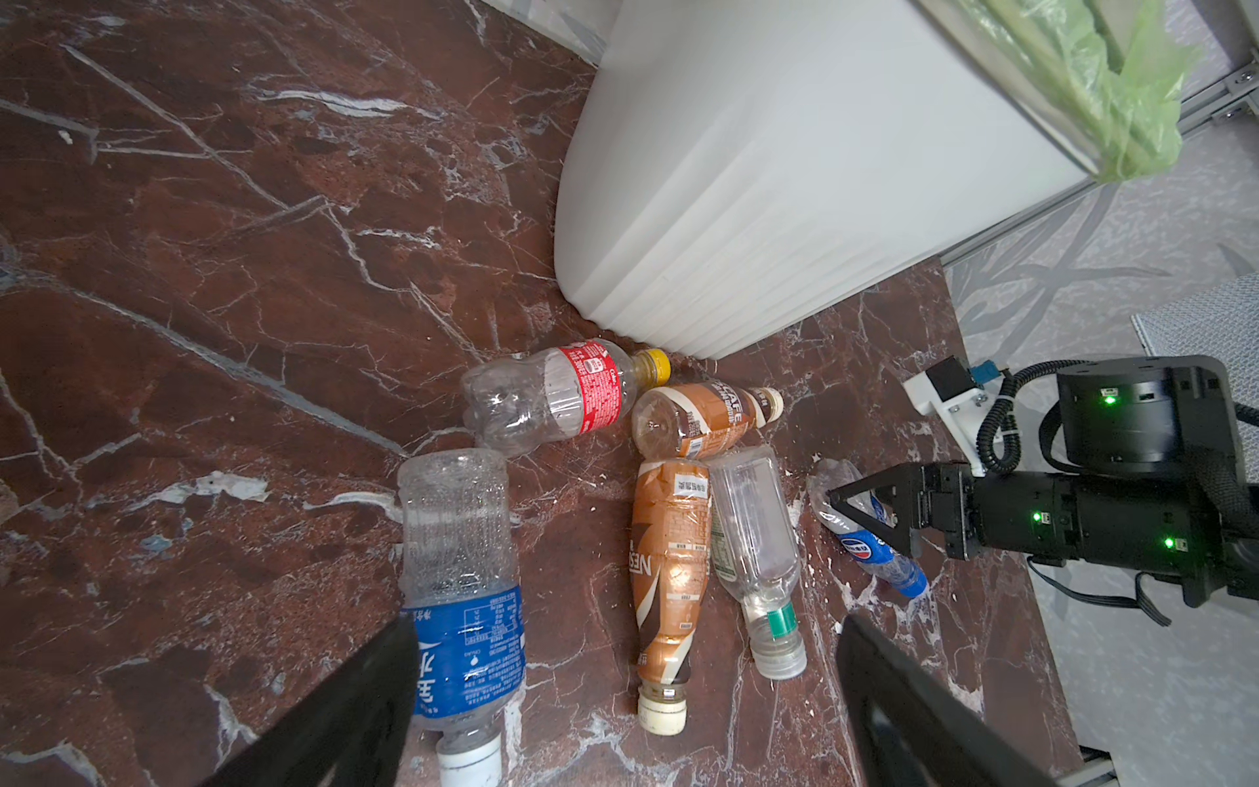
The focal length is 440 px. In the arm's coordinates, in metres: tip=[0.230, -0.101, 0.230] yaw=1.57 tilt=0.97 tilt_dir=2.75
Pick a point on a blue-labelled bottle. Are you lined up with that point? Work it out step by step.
Blue-labelled bottle: pixel (462, 600)
Going straight down, the gripper lands at: (471, 618)
Offset right in the picture ~ -0.005 m
Offset up in the picture ~ 0.008 m
Picture right, in the arm's axes = (cos(yaw), sin(yaw)) = (cos(1.57), sin(1.57)) = (0.001, 1.000)
Picture up, in the arm's axes = (-sin(yaw), cos(yaw)) = (-1.000, 0.001)
Move = offset right * picture right + offset up * picture up = -0.005 * (0.001, 1.000) + 0.008 * (-1.000, 0.001) = (-0.008, -0.005) m
Target = tip + move = (0.230, -0.101) + (-0.008, -0.005) = (0.222, -0.106) m
Length of the move = sqrt((-0.008)**2 + (-0.005)**2) = 0.009 m
Lined up (within 0.02 m)? 0.009 < 0.02, so yes
